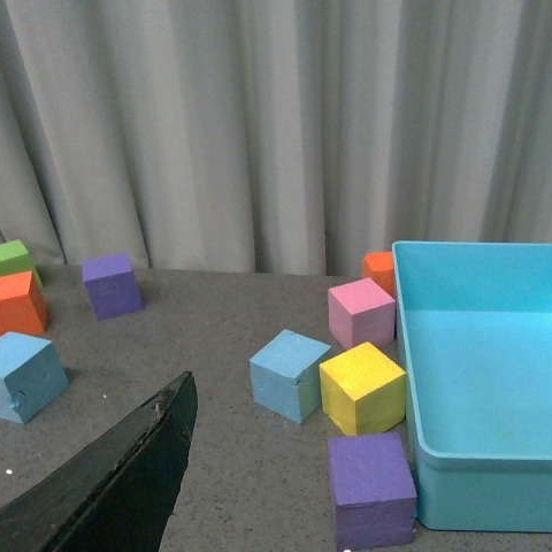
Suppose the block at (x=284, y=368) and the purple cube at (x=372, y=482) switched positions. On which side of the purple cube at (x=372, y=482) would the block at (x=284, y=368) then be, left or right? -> right
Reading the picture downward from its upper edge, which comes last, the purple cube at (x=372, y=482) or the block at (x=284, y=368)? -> the purple cube
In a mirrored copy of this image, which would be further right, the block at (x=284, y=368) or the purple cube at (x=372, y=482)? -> the block
